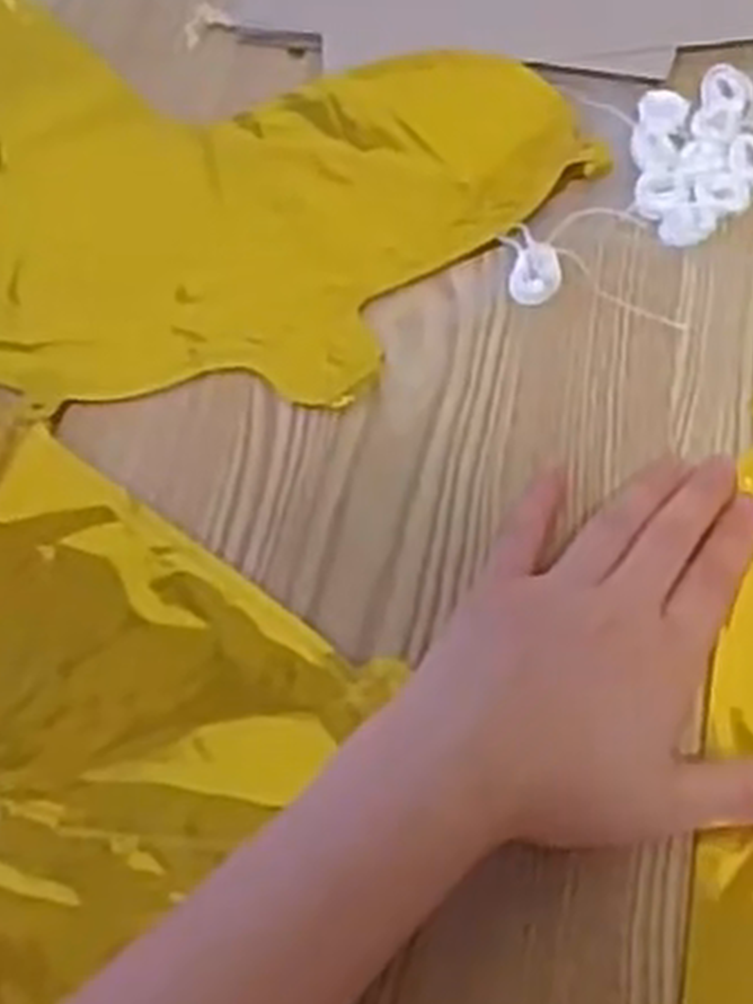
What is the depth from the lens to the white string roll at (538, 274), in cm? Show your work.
Opposite edges: (531, 240), (531, 308)
Actual size across the view ≈ 2.6 cm
Apparent size = 308 - 240 = 68 px
Focal length ≈ 1400 px
Depth = focal length · actual size / apparent size = 1400 · 2.6 / 68 = 53.5 cm
